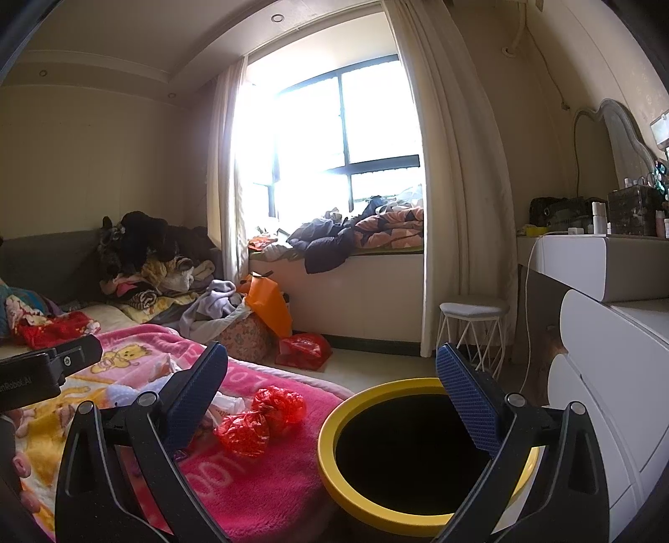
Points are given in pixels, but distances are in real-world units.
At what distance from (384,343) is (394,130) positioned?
72.70 inches

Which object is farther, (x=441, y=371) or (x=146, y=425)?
(x=441, y=371)

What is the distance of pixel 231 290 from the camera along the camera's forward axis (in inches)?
64.66

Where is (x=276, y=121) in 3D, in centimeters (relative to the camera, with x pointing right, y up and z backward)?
(-67.7, 181.4, -260.8)

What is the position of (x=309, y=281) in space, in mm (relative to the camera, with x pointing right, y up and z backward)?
(-170, -48, -1782)

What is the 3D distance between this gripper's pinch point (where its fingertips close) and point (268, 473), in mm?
234

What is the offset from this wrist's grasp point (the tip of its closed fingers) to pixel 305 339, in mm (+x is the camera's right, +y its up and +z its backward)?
(-186, -394, -1517)

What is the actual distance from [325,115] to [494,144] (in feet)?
6.187

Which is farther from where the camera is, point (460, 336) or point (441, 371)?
point (460, 336)

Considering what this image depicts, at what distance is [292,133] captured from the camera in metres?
2.538

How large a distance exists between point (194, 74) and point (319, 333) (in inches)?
110.23

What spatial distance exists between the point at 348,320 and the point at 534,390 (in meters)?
1.244

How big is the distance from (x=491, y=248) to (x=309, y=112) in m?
2.347

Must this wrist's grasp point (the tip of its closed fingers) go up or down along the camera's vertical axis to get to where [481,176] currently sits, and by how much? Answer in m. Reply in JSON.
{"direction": "up", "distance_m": 0.552}

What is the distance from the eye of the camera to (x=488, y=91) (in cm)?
100.7

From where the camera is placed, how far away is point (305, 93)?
239.6 cm

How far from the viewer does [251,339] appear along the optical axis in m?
1.530

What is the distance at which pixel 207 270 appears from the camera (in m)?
1.842

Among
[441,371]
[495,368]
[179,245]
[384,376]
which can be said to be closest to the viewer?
[441,371]

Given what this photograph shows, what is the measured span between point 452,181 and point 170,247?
6.111ft

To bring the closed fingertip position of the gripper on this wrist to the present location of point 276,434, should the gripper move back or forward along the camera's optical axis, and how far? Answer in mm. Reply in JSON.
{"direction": "forward", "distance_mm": 154}

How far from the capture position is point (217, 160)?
73.49 inches

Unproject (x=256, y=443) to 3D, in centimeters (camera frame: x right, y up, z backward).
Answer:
(-9.3, -20.3, -24.9)

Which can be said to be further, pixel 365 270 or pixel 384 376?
pixel 365 270

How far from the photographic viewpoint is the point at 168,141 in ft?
7.082

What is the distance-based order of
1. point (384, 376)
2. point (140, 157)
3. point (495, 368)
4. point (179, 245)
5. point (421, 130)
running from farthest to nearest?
point (140, 157)
point (179, 245)
point (384, 376)
point (421, 130)
point (495, 368)

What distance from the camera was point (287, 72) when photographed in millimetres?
2122
